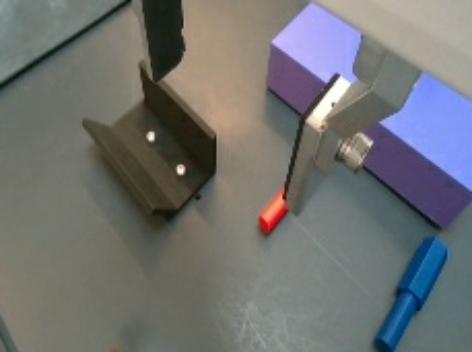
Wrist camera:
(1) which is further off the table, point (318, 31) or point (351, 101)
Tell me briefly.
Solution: Point (351, 101) is higher.
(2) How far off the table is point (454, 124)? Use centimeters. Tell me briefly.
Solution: It's 5.4 centimeters up.
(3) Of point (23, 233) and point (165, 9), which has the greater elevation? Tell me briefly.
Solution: Point (165, 9) is higher.
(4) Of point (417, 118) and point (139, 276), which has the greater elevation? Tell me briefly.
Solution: It's point (417, 118).
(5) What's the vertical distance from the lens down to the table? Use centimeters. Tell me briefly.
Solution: The camera is at 29.4 centimeters.
